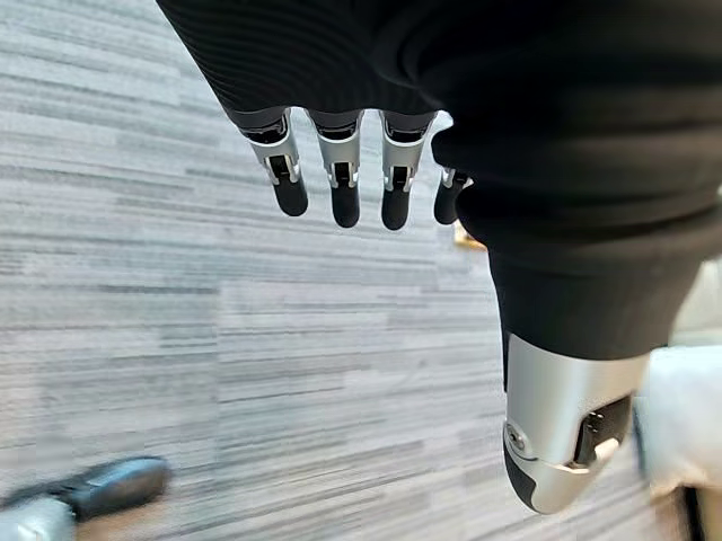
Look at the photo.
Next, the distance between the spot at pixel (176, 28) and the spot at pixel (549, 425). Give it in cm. Best guess: 10 centimeters.
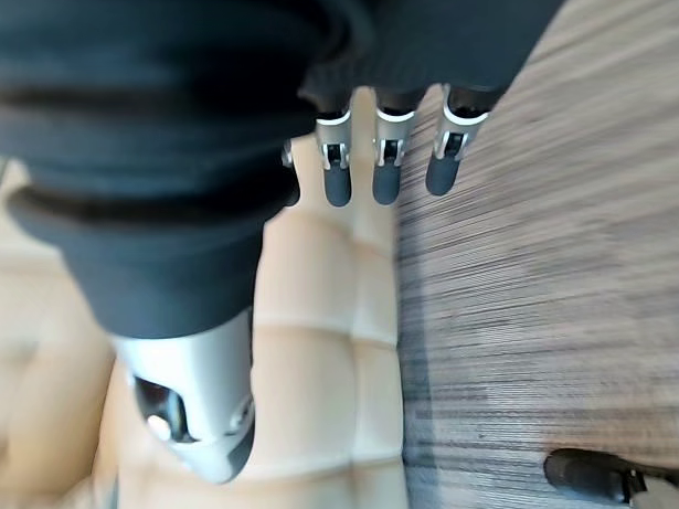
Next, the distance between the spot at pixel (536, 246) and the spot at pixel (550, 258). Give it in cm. Best guess: 3 centimeters.
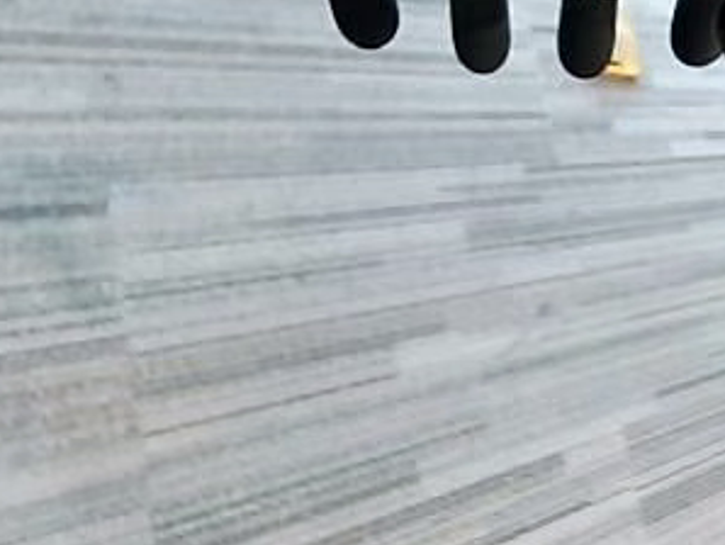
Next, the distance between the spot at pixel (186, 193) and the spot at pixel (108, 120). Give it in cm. Best guess: 8 centimeters.
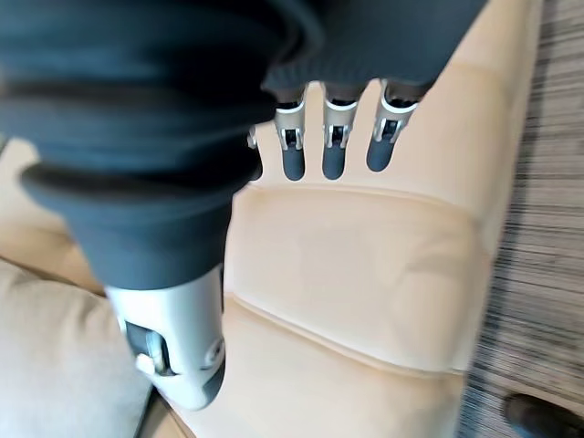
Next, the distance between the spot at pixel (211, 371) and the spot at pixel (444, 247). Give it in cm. Best guess: 31 centimeters.
